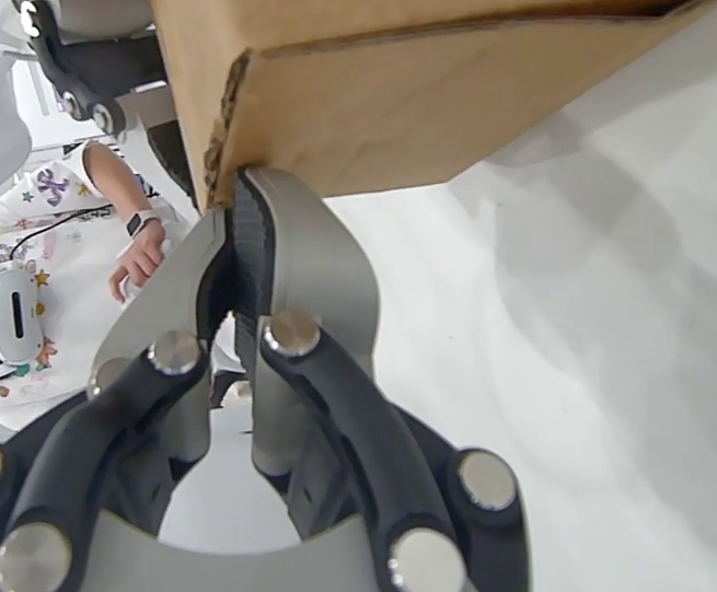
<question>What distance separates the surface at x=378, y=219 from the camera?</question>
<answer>22.8 cm</answer>
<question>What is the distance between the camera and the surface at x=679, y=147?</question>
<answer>9.8 cm</answer>
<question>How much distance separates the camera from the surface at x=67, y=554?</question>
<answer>5.7 cm</answer>
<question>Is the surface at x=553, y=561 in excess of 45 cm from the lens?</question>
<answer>no</answer>
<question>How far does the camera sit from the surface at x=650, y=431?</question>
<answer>12.9 cm</answer>
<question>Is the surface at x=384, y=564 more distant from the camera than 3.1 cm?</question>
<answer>yes</answer>
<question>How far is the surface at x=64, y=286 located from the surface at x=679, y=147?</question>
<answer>88.8 cm</answer>
